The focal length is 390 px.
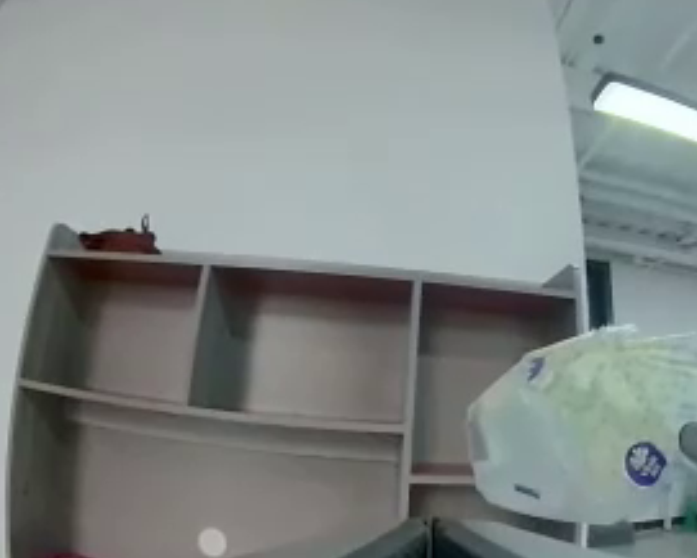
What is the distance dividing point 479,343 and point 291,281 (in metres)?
0.35

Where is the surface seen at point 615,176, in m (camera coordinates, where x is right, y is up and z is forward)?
(2.164, 0.931, 2.729)

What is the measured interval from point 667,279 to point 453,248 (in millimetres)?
4582

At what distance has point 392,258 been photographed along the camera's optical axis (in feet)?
2.48

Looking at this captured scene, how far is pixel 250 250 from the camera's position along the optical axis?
78.5cm

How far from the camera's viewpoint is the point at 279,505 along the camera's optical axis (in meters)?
0.61

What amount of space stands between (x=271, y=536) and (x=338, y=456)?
187 mm

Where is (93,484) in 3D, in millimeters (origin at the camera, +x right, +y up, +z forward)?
(-508, -373, 646)

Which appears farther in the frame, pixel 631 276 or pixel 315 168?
pixel 631 276

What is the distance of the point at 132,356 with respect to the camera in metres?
0.68

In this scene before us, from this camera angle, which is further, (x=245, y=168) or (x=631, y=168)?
(x=631, y=168)

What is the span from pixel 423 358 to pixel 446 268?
188 mm

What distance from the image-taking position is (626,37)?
169.6cm

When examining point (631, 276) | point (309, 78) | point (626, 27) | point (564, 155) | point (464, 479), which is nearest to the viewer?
point (464, 479)

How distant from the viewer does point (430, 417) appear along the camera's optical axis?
24.97 inches

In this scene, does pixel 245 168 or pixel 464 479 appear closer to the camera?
pixel 464 479

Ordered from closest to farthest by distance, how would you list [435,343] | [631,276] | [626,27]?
[435,343] < [626,27] < [631,276]

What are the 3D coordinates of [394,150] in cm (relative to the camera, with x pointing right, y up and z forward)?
(9.6, 28.6, 84.8)

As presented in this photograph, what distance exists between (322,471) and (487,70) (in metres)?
1.02

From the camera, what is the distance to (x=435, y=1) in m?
1.05

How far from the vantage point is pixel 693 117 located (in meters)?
1.51

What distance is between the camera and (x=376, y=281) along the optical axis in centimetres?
60.7

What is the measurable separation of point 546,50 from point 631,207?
2808 millimetres
